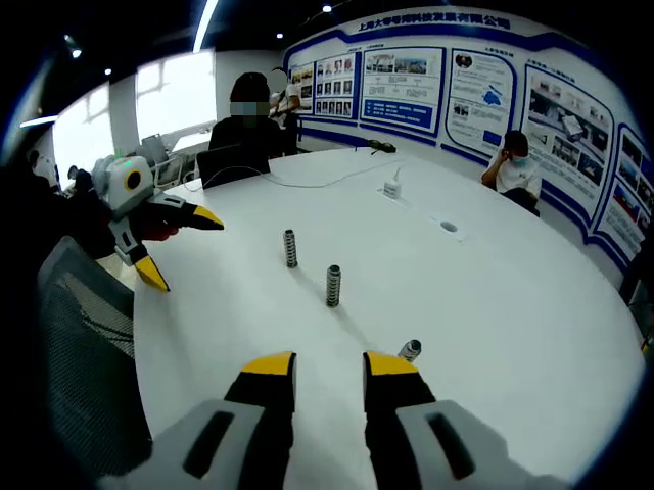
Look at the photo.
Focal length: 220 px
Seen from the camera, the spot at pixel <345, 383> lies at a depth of 7 in.
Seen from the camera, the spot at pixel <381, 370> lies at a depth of 3 in.
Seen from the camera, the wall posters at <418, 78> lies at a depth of 62 in.
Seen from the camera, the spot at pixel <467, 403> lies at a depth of 6 in.
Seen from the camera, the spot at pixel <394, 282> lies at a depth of 11 in.
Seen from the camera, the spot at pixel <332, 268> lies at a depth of 9 in.
